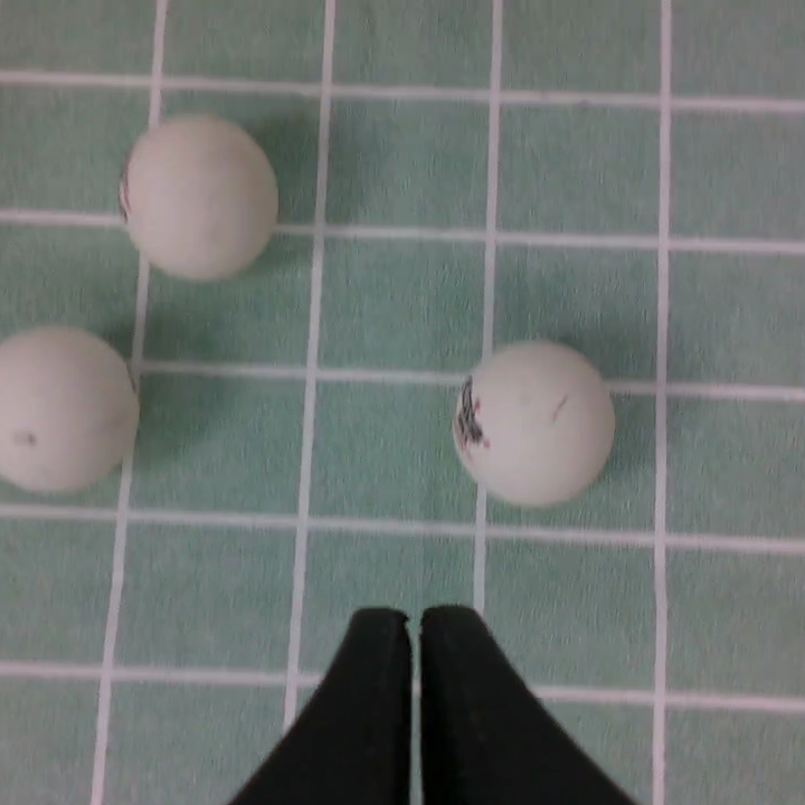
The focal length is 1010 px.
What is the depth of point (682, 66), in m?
0.286
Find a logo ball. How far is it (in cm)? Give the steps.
Location: (537, 423)
Edges: (534, 341), (534, 507)
Apparent size = 507 - 341 = 166 px
Actual size ≈ 4.2 cm
Distance from the camera = focal length * actual size / apparent size = 1010 * 4.2 / 166 = 25.6 cm
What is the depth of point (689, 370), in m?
0.275
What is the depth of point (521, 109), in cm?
28.3
